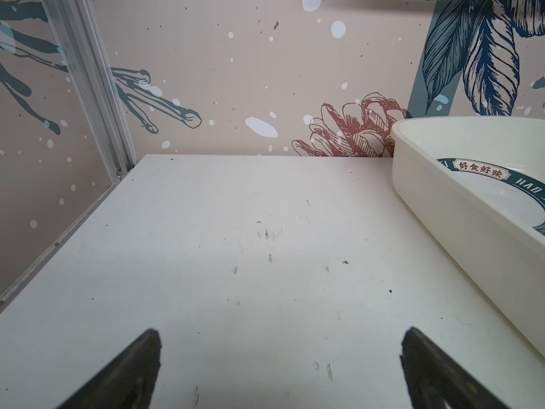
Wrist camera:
**Of the surface at 482,122 and the surface at 363,360, which is a longer way from the camera?
A. the surface at 363,360 B. the surface at 482,122**
B

**Work out how far the surface at 442,26 is from the camera's viewpoint.
A. 39 centimetres B. 20 centimetres**
A

**Assess if the surface at 458,183 is at a larger distance from the camera than the surface at 313,87.
A. Yes B. No**
B

**how far is it the surface at 95,25 to the surface at 482,122
A. 64 centimetres B. 139 centimetres**
A

**What is the true 3D distance from the surface at 442,26 to the surface at 458,183?
A. 66 centimetres B. 15 centimetres C. 32 centimetres D. 138 centimetres**
C

**How far away from the viewer does the surface at 95,25 sit?
A. 17 centimetres B. 38 centimetres C. 83 centimetres D. 180 centimetres**
B

